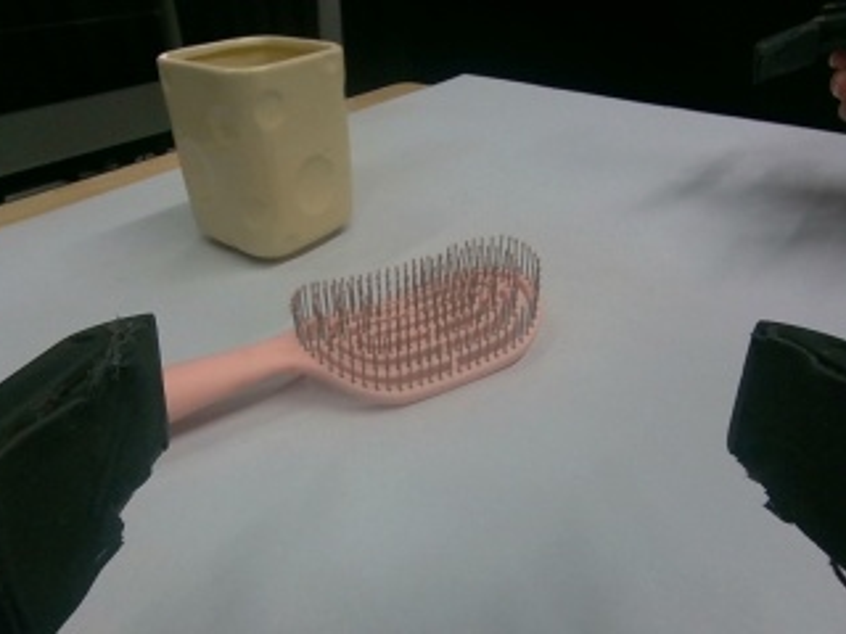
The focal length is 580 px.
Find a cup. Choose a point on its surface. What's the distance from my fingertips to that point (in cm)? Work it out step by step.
Where the fingertips would meet: at (443, 355), depth ≈ 11.4 cm
Cup: at (255, 101), depth ≈ 28.5 cm
Ahead = object depth − fingertip depth = 28.5 − 11.4 = 17.1 cm
Right of the fingertips ≈ -7.9 cm
Down from the fingertips ≈ -11.5 cm
Total distance = √(ahead² + right² + down²) = √(17.1² + (-7.9)² + (-11.5)²) = 22.1 cm
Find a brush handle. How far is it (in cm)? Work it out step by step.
Position in the image: (212, 376)
Edge pixels: (223, 352), (239, 392)
Size in the image = √((239 − 223)² + (392 − 352)²) = 43 px
Physical size ≈ 1.7 cm
Distance from the camera = focal length × physical size / size in the image = 580 × 1.7 / 43 = 22.9 cm
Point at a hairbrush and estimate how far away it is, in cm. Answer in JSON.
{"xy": [408, 328], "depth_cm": 26.6}
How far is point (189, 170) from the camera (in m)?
0.337
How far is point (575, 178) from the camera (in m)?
0.443
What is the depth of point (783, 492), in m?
0.078
